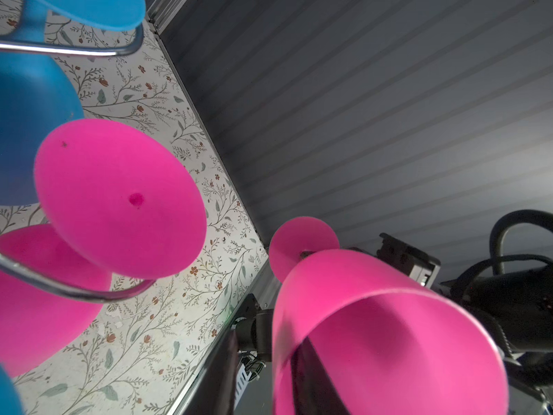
Depth comparison between pixel (x=486, y=198) and pixel (x=232, y=168): which is farther?

pixel (x=232, y=168)

Depth comparison between pixel (x=425, y=173) and pixel (x=113, y=146): which is farther?

pixel (x=425, y=173)

Depth comparison between pixel (x=49, y=347) and pixel (x=212, y=310): which is farther?

pixel (x=212, y=310)

Checking: how far is pixel (x=345, y=132) from my camera right now?

about 0.595 m

dist pixel (x=345, y=132) to pixel (x=49, y=347)?

about 0.611 m

What is the true 3D distance from pixel (x=232, y=168) to pixel (x=212, y=310)?

about 0.414 m

